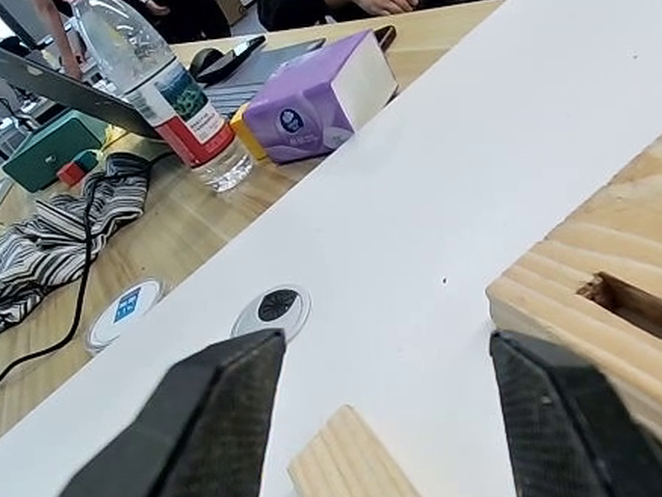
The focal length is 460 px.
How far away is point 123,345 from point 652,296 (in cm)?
33.3

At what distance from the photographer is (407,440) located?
0.572ft

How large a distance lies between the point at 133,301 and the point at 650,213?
38.9cm

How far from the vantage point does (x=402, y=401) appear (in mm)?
189

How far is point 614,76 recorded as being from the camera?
277 mm

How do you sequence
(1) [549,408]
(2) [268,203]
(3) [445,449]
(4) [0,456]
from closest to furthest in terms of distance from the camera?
(1) [549,408], (3) [445,449], (4) [0,456], (2) [268,203]

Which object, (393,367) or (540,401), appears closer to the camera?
(540,401)

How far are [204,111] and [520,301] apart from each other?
1.411ft

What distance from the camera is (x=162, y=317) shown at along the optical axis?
344 millimetres

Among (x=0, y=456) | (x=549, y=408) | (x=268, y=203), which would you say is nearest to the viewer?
(x=549, y=408)

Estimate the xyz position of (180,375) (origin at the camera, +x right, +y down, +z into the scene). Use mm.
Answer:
(-24, 20, 73)

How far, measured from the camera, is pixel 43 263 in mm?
547

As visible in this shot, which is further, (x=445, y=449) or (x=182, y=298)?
(x=182, y=298)

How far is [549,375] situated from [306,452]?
0.140 metres

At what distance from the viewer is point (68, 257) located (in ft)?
1.818

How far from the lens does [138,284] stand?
1.452 feet

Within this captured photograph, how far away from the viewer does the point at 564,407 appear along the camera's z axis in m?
0.060

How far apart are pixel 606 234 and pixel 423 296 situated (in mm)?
89

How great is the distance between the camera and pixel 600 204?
17.9 cm

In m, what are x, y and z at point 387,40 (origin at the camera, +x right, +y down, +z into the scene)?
(0.069, -0.245, 0.571)

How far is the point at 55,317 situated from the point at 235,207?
0.696ft

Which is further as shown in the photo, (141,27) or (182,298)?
(141,27)

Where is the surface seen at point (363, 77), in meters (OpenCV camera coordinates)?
(0.031, -0.152, 0.431)
